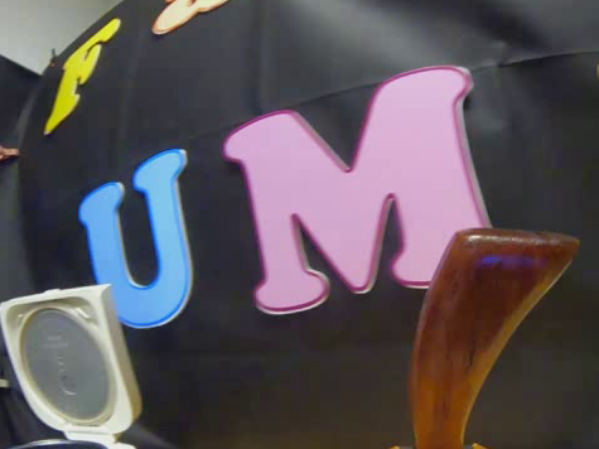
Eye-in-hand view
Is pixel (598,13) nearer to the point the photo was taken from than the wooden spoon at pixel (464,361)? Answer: No
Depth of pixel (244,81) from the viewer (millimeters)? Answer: 612 mm
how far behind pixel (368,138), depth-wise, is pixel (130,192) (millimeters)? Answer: 205 mm
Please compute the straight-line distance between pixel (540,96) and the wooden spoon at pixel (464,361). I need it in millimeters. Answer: 447 mm
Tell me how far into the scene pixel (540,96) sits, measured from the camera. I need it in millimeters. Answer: 398 mm
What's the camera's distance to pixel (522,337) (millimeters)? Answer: 403 mm
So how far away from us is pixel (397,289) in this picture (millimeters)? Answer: 470 mm
